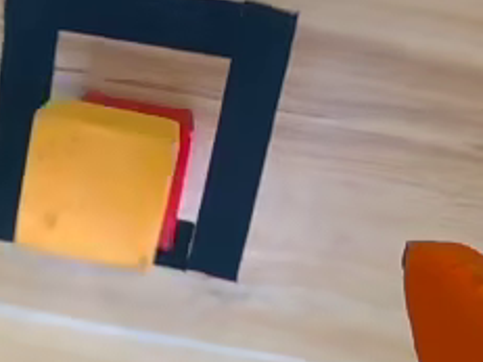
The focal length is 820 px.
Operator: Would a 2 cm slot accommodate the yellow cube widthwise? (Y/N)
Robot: N.
